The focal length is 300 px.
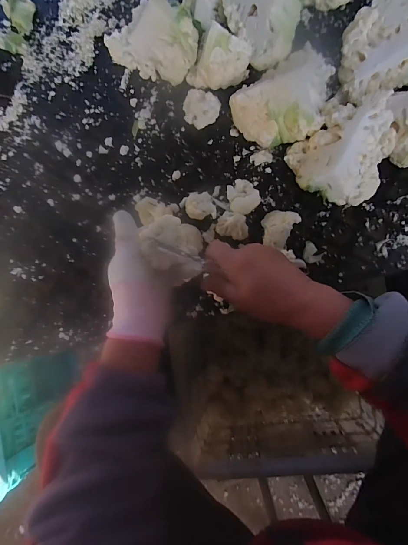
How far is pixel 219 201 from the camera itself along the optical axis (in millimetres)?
436

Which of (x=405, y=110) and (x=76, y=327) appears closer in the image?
(x=405, y=110)

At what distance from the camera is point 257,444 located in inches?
23.15

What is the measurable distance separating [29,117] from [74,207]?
6.92 inches

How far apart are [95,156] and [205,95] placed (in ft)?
0.614

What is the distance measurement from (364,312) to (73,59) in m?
0.561

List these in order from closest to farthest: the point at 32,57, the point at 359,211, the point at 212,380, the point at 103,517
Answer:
the point at 103,517 → the point at 359,211 → the point at 32,57 → the point at 212,380

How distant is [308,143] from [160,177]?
210mm

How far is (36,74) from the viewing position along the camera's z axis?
498mm

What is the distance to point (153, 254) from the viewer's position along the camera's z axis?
327 mm

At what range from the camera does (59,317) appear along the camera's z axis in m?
0.451

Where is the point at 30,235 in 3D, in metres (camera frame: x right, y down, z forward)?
(-0.268, -0.057, 0.471)

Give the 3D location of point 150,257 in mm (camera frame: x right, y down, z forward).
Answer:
(-57, -16, 326)

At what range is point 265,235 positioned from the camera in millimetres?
403

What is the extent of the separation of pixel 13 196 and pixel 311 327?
48.1 cm

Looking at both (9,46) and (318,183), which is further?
(9,46)

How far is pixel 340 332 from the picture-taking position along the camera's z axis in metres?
0.262

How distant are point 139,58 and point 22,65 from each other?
219 mm

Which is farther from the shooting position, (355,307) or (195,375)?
(195,375)

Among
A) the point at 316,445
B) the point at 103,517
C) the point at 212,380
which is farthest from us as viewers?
the point at 212,380

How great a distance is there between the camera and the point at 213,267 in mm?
317

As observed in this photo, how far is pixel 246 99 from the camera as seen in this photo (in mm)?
378

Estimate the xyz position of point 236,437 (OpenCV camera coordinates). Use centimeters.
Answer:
(6.7, 33.5, 62.0)
